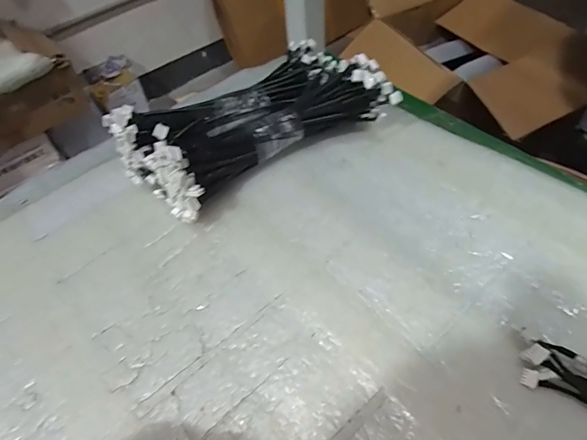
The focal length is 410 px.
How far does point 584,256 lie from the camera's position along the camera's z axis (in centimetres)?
35.5

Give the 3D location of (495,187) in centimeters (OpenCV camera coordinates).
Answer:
(20.5, -3.3, 41.1)

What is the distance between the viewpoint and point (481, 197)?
0.40 meters

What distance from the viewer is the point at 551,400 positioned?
0.929 feet

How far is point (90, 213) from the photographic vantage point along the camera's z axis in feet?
1.41

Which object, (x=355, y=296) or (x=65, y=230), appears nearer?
(x=355, y=296)

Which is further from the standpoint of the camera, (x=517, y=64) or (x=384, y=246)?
(x=517, y=64)

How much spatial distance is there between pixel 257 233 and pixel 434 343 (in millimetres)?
182

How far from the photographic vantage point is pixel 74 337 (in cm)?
33.9

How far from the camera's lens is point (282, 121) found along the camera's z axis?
433 mm

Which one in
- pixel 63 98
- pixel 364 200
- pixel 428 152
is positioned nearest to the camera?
pixel 364 200

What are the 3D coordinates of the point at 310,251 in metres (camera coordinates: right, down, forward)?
(0.016, 0.029, 0.376)

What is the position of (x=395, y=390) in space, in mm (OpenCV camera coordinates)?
(74, 125, 298)

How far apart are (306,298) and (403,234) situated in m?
0.11

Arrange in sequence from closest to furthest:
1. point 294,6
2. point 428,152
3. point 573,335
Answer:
point 573,335 < point 428,152 < point 294,6

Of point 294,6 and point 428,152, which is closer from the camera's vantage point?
point 428,152

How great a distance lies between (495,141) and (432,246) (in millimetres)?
186

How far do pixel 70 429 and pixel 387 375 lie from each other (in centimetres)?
23.5

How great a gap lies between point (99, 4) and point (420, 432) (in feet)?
5.78

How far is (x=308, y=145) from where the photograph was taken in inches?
17.94

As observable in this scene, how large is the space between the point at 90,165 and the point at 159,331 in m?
0.24

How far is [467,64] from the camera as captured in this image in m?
1.56
